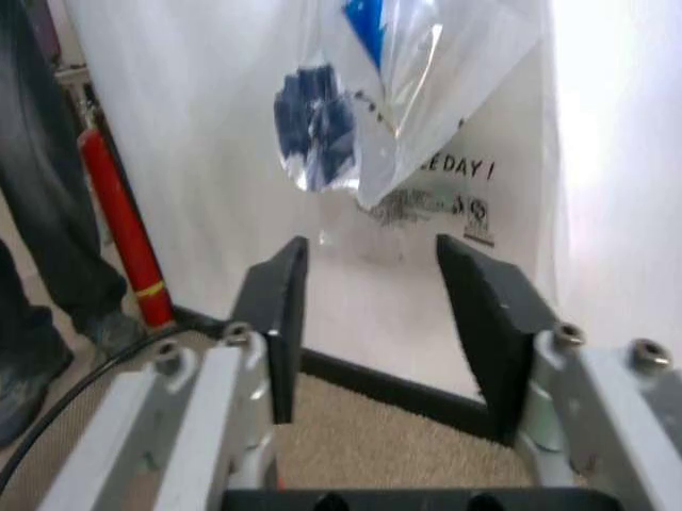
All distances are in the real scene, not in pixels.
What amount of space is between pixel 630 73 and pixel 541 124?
0.072 m

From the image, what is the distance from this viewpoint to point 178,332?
3.088 feet

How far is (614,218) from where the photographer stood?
0.342 m

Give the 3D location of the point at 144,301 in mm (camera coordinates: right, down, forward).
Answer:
(-544, 88, 969)

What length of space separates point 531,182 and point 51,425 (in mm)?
991

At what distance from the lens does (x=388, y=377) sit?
23.21 inches

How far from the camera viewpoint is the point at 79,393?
32.19 inches

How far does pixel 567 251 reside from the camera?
375mm

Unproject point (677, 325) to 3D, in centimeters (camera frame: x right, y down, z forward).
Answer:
(34.7, 5.0, 34.6)

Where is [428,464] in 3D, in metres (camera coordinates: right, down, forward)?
(0.138, 0.230, 0.514)

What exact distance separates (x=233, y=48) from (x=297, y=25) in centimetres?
12.6

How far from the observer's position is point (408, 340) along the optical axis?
54.0cm

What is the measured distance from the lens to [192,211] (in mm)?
738

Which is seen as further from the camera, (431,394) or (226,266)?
(226,266)

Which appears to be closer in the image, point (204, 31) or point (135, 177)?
point (204, 31)

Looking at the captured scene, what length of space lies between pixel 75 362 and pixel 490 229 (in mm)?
1050

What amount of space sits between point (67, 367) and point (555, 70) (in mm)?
1140

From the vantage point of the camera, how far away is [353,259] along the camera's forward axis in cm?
54.3

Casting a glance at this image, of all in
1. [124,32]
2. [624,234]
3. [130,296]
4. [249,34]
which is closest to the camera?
[624,234]

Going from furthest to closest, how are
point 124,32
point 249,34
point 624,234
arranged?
point 124,32 > point 249,34 > point 624,234

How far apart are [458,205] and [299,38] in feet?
0.870

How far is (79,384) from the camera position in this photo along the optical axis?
0.832 m

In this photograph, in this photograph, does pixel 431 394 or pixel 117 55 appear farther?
pixel 117 55
